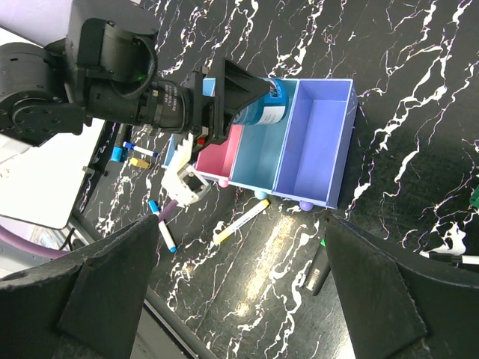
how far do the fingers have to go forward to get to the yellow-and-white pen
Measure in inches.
Close to 7.9 inches.
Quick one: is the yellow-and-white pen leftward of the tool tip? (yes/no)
No.
